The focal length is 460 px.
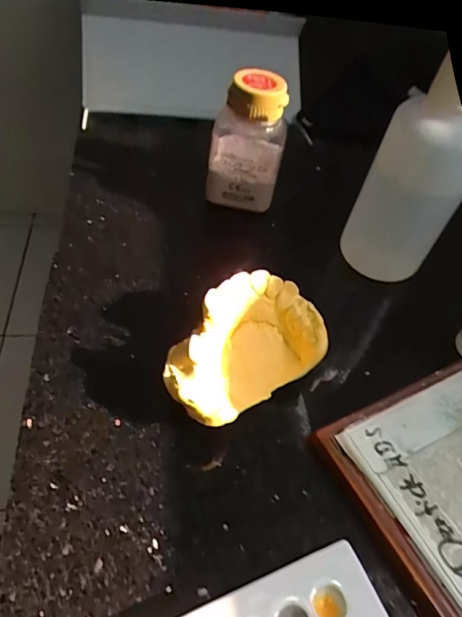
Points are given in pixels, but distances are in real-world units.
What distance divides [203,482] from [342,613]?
62 millimetres

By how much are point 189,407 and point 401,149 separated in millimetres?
152

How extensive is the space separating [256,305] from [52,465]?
0.103 m

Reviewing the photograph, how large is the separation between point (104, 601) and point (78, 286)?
0.138 metres

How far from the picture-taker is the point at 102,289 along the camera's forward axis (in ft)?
0.758

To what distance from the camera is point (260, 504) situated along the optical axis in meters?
0.174

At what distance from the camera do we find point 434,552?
159 mm

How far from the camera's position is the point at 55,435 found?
0.589 ft

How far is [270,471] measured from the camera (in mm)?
184

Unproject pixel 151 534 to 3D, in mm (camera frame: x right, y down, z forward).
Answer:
(-28, 79, 162)

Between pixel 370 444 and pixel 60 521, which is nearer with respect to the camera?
pixel 60 521

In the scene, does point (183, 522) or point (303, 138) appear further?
point (303, 138)

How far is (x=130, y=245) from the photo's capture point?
25.5 centimetres

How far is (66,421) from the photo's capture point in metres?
0.183

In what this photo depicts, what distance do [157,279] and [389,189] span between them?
12.7 cm

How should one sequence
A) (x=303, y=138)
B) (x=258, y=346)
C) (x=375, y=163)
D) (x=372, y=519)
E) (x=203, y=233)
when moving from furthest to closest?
(x=303, y=138) → (x=203, y=233) → (x=375, y=163) → (x=258, y=346) → (x=372, y=519)

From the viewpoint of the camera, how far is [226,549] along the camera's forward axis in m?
0.159

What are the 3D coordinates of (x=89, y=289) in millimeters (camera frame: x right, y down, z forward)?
(-70, -10, 229)

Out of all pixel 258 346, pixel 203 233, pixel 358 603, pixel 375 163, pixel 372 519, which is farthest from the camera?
pixel 203 233

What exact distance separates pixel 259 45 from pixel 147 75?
177 mm

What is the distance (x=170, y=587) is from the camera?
153 mm

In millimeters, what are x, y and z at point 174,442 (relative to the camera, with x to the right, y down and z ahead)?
(-22, 53, 184)

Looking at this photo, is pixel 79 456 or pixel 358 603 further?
pixel 79 456
